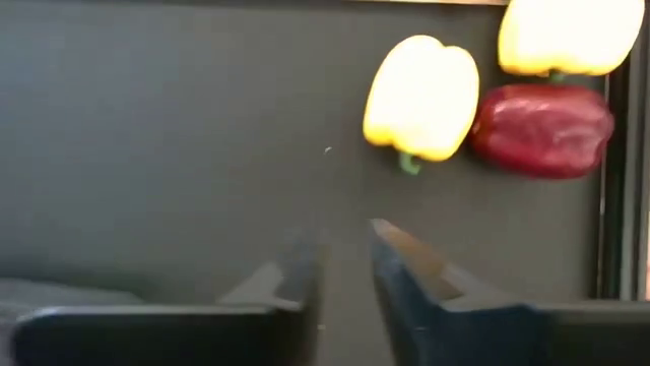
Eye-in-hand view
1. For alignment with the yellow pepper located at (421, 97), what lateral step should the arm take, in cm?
right: 5.5
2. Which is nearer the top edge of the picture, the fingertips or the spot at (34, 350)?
the fingertips
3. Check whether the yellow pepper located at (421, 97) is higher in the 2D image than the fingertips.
yes
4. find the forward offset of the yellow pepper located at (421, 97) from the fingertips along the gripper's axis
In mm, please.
134
